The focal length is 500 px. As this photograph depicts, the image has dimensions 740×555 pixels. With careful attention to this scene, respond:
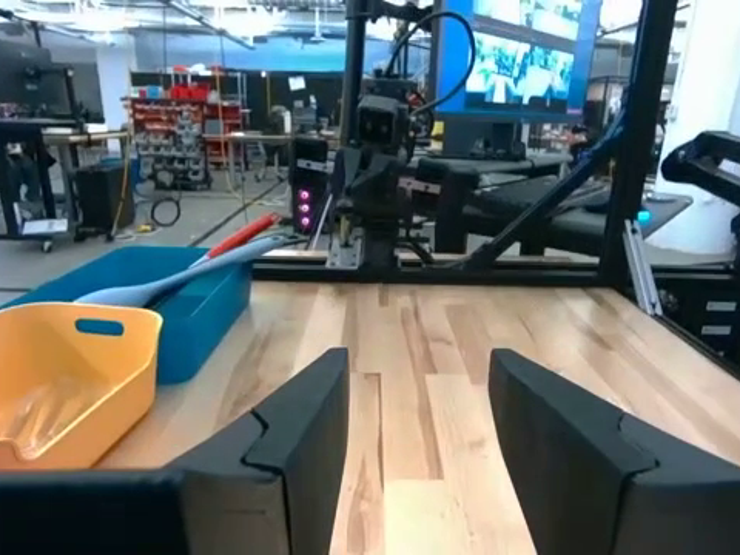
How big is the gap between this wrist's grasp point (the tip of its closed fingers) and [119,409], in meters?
0.29

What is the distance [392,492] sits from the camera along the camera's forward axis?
0.30 meters

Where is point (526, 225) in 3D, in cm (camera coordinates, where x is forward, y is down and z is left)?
(72.3, -7.5, -22.8)

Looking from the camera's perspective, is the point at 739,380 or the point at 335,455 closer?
the point at 335,455

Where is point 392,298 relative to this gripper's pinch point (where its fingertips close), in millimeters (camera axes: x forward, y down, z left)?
(448, 3, -14)

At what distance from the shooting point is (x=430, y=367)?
1.413 ft

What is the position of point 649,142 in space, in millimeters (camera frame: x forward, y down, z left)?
(685, -187, -389)

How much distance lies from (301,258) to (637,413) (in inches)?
16.94

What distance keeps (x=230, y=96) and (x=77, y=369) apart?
165.61 inches

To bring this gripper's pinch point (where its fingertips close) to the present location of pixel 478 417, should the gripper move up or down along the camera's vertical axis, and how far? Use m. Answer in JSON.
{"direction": "down", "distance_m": 0.084}

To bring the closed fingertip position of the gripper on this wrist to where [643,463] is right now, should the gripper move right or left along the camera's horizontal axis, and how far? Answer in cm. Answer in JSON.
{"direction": "right", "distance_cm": 2.2}

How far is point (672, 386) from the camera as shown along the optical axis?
0.41m

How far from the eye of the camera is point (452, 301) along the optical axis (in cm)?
55.8

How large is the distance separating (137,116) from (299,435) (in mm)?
4622

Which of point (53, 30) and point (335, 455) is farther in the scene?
point (53, 30)

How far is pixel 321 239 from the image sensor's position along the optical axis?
0.74 meters

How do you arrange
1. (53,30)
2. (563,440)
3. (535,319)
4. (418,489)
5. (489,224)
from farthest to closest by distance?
1. (53,30)
2. (489,224)
3. (535,319)
4. (418,489)
5. (563,440)

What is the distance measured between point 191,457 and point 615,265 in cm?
69.6

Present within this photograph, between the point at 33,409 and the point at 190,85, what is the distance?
14.070ft

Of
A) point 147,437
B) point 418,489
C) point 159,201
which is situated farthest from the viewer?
point 159,201

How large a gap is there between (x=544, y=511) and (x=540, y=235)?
2.371 feet

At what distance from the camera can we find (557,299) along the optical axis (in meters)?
0.57

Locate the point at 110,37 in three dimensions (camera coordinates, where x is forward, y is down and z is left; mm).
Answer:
(4070, -1953, 2115)

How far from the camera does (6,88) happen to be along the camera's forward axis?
317.0 cm

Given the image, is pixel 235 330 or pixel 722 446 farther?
pixel 235 330

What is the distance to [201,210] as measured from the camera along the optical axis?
12.537 feet

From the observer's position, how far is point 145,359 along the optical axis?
1.272 feet
